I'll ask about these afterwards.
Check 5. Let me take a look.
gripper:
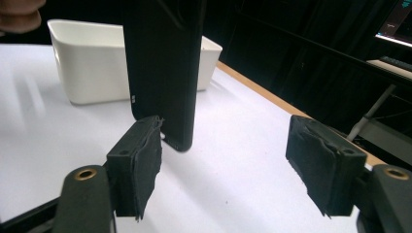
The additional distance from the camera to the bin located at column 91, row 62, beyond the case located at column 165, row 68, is 0.113 m.
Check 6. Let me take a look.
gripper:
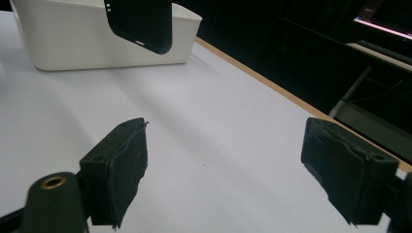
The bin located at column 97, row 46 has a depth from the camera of 0.305 m.
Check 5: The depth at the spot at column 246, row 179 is 0.275 m.
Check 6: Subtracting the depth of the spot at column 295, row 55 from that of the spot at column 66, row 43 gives -1.479 m.
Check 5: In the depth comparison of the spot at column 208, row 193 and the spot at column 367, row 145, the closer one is the spot at column 208, row 193.
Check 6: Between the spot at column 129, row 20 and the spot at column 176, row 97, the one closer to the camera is the spot at column 129, row 20.
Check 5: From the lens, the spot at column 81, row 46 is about 0.260 m away.
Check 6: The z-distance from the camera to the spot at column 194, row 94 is 0.357 m.
